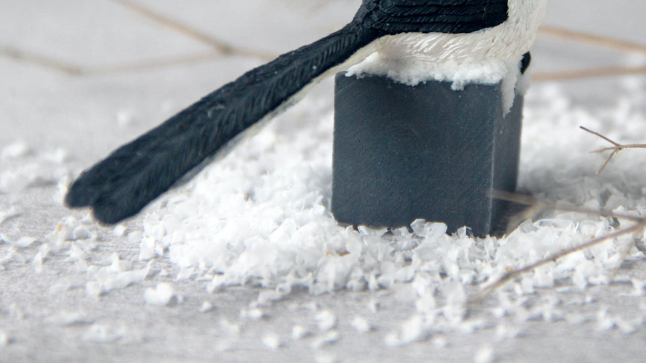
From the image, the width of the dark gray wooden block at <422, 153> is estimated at 30 mm.
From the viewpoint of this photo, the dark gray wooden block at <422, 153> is 230 mm away.
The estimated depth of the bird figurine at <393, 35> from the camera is 228 mm.
